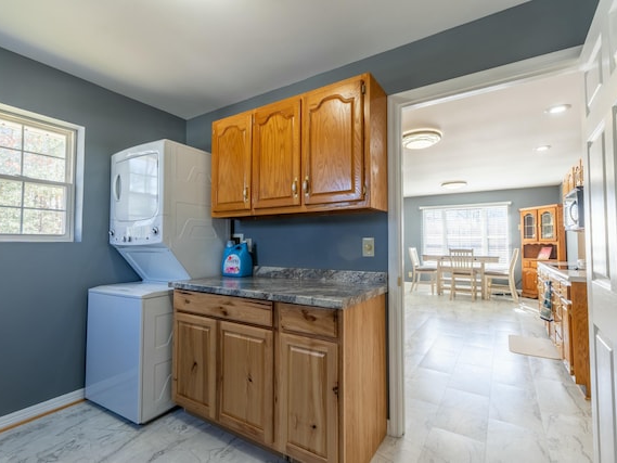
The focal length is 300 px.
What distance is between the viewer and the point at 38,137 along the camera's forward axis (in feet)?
7.26

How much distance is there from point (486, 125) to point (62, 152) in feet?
12.4

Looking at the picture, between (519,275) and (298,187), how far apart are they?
6811 mm

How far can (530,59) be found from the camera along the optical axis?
1.50 metres

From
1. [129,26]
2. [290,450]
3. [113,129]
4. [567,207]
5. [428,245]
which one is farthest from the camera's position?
[428,245]

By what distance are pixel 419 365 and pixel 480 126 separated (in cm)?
248

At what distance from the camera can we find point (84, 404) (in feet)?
7.28

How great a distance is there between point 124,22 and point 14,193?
1.37m

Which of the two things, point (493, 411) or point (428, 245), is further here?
point (428, 245)

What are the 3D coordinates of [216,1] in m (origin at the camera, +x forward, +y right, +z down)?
(1.54, -0.47, -1.17)

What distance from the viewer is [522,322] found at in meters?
4.20

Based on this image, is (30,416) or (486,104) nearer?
(30,416)

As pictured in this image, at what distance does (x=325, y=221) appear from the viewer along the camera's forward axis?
2.16 metres

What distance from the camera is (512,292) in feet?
18.1

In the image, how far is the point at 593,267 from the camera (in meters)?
1.21

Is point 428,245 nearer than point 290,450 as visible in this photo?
No

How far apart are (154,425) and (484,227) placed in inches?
288

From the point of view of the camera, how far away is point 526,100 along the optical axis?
2488mm

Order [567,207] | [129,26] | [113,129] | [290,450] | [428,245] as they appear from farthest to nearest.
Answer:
[428,245], [567,207], [113,129], [129,26], [290,450]

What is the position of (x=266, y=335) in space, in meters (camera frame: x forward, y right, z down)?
(1.57, -0.22, 0.54)

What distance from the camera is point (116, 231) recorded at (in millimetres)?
2344

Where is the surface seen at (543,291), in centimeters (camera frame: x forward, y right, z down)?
(376, 301, 76)

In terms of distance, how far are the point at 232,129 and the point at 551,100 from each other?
8.66 feet
